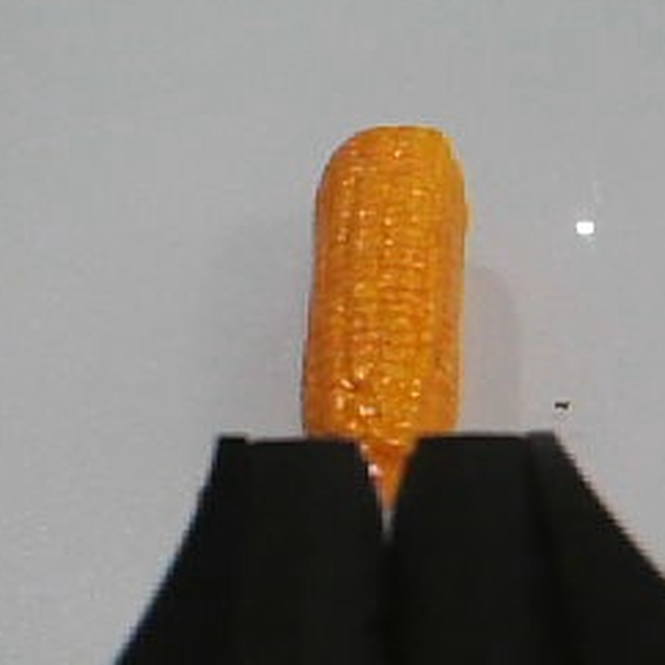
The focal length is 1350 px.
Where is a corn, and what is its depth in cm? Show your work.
Position in the image: (388, 270)
Opposite edges: (307, 313), (461, 319)
Apparent size = √((461 - 307)² + (319 - 313)²) = 154 px
True size ≈ 3.9 cm
Depth = focal length × true size / apparent size = 1350 × 3.9 / 154 = 34.2 cm
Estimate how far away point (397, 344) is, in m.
0.324
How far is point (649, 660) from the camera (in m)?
0.083
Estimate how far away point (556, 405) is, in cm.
35.6
